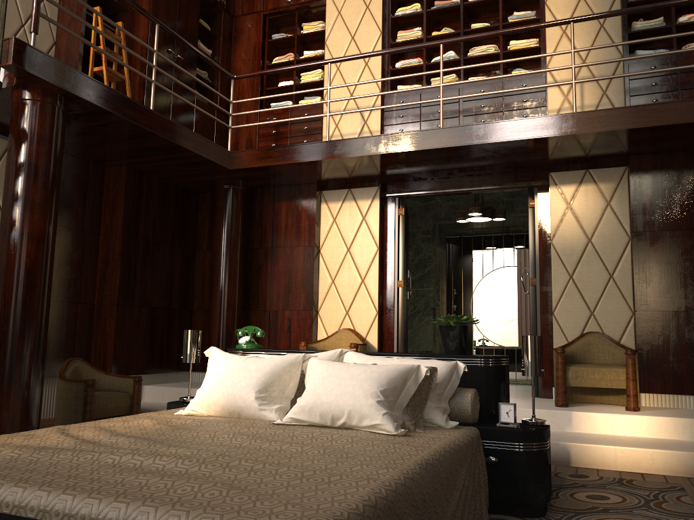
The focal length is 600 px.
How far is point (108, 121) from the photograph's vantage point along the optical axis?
4203 millimetres

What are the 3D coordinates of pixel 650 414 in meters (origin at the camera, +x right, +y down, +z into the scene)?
(2.01, 1.02, 3.98)

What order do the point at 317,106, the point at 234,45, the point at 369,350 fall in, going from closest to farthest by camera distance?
the point at 369,350
the point at 317,106
the point at 234,45

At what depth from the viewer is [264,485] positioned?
1422 millimetres

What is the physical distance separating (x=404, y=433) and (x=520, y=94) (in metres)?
3.92

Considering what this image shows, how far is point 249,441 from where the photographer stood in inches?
76.7

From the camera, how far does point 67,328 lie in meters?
4.92

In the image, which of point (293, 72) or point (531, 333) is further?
point (293, 72)

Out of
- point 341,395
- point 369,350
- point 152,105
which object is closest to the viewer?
point 341,395

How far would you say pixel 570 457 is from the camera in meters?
3.59

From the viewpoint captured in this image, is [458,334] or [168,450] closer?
[168,450]

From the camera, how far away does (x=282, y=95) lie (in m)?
5.28

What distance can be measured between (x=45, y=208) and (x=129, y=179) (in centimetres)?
171

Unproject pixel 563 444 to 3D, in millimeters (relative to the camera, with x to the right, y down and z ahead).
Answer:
(1302, 1110, 3613)

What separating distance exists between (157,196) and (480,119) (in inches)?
120

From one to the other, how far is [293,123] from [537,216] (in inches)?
102

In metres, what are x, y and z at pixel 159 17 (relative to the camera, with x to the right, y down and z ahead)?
(-1.70, -2.20, 5.45)

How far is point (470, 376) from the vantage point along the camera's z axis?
286 centimetres

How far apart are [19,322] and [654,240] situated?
440 centimetres

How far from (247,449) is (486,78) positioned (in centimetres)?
366

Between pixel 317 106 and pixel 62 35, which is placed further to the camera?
pixel 317 106

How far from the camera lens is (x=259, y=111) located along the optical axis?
17.6 ft

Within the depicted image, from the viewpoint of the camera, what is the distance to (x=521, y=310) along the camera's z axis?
6813 mm
